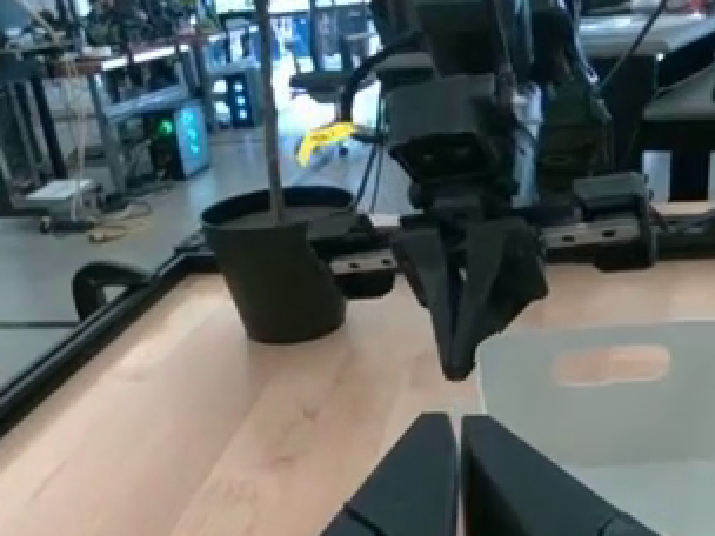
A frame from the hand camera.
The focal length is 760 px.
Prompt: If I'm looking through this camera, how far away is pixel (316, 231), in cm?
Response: approximately 43.3 cm

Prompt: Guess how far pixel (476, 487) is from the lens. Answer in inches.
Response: approximately 3.5 in

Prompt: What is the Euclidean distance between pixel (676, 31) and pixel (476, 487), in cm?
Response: approximately 115.2 cm

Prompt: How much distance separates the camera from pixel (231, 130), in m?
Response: approximately 5.753 m

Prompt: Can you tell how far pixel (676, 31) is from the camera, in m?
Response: approximately 1.089 m

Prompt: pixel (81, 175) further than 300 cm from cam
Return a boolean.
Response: true

